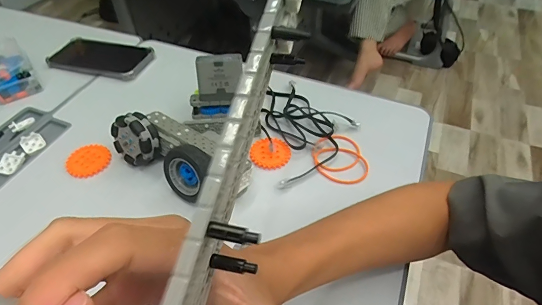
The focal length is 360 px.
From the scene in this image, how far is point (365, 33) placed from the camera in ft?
4.672

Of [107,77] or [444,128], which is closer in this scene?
[107,77]

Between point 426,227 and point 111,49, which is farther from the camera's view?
point 111,49

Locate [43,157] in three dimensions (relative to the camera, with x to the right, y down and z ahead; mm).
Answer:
(-282, 7, 450)

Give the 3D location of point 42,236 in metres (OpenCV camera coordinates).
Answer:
(-0.095, 0.035, 0.152)

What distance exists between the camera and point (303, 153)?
458 mm

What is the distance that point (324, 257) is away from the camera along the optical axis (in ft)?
0.812

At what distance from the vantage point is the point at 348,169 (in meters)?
0.446

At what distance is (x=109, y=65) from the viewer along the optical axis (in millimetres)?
574

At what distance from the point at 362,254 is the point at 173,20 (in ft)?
3.937

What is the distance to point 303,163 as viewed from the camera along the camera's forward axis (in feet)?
1.468

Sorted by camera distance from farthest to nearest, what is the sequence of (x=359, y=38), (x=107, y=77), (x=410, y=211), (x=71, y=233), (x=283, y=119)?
(x=359, y=38), (x=107, y=77), (x=283, y=119), (x=410, y=211), (x=71, y=233)

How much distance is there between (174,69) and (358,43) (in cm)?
108.1

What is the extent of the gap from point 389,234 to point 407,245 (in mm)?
29

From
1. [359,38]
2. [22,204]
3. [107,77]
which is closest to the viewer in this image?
[22,204]

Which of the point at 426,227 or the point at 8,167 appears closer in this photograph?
the point at 426,227

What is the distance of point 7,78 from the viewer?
1.736 feet

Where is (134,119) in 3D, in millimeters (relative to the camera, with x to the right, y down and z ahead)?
(-154, -37, 410)

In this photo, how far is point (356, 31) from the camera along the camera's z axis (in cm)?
143.5

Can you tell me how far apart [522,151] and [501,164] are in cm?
9.9

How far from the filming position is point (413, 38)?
1.688 meters

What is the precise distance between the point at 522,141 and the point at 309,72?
899mm
